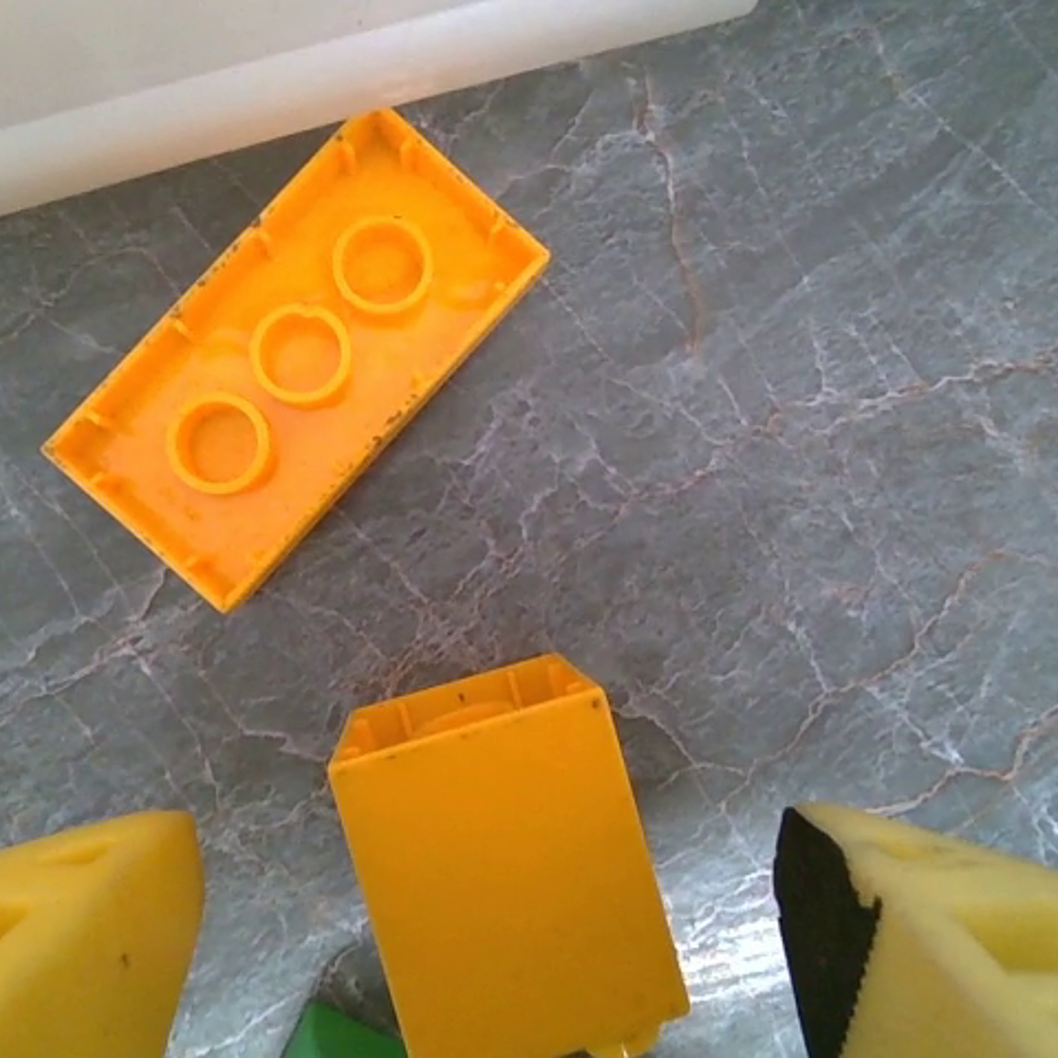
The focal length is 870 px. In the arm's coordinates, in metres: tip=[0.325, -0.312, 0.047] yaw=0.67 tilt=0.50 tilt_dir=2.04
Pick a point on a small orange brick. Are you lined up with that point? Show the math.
Small orange brick: at (508, 862)
Going straight down, the gripper lands at: (478, 850)
Offset right in the image ≈ 0.004 m
Offset up in the image ≈ -0.002 m
Image right, in the arm's axes = (cos(yaw), sin(yaw)) = (cos(0.67), sin(0.67)) = (0.784, 0.621)
Image up, in the arm's axes = (-sin(yaw), cos(yaw)) = (-0.621, 0.784)
Move = offset right · image right + offset up · image up = 0.004 · (0.784, 0.621) + (-0.002) · (-0.621, 0.784) = (0.004, 0.001) m
Goal = tip + move = (0.325, -0.312) + (0.004, 0.001) = (0.329, -0.311) m
Distance to move = √(0.004² + 0.001²) = 0.004 m
Lined up (within 0.02 m)? 0.004 < 0.02, so yes
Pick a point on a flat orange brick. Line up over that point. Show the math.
Flat orange brick: at (296, 351)
Going straight down, the gripper lands at: (478, 850)
Offset right in the image ≈ -0.021 m
Offset up in the image ≈ 0.060 m
Image right, in the arm's axes = (cos(yaw), sin(yaw)) = (cos(0.67), sin(0.67)) = (0.784, 0.621)
Image up, in the arm's axes = (-sin(yaw), cos(yaw)) = (-0.621, 0.784)
Move = offset right · image right + offset up · image up = -0.021 · (0.784, 0.621) + 0.060 · (-0.621, 0.784) = (-0.054, 0.034) m
Goal = tip + move = (0.325, -0.312) + (-0.054, 0.034) = (0.271, -0.278) m
Distance to move = √((-0.054)² + 0.034²) = 0.064 m
Lined up to begin with (within 0.02 m)? 0.064 ≥ 0.02, so no
